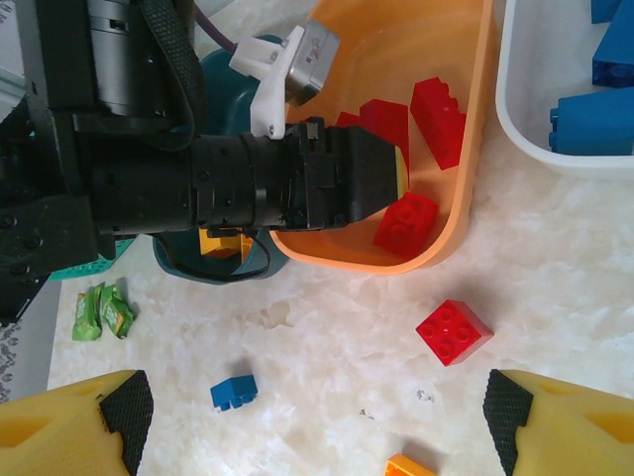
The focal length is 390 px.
Input: If this photo were flipped upside down, would the blue brick @ [612, 61] appear below the blue lego @ [239, 391]?
Output: yes
Input: Splitting the image with a vertical line between the blue brick @ [612, 61] and the blue lego @ [239, 391], is the blue brick @ [612, 61] in the left or right part?
Output: right
Input: If you ran a tape measure from the lens to each object, which of the blue brick @ [612, 61] or the blue lego @ [239, 391] would give the smaller reading?
Output: the blue brick
Input: Which way do you tap the blue lego @ [239, 391], left or right in this view, to open the gap between it and the blue brick @ [612, 61]?
Output: left
Input: If the blue lego @ [239, 391] were moved to exactly where the blue brick @ [612, 61] is, would it look bigger in the photo?
Output: yes
Input: If the image is split into two equal columns numbered 0 and 1 from the right, which holds the white tub @ [551, 40], column 0 or column 1?
Output: column 0
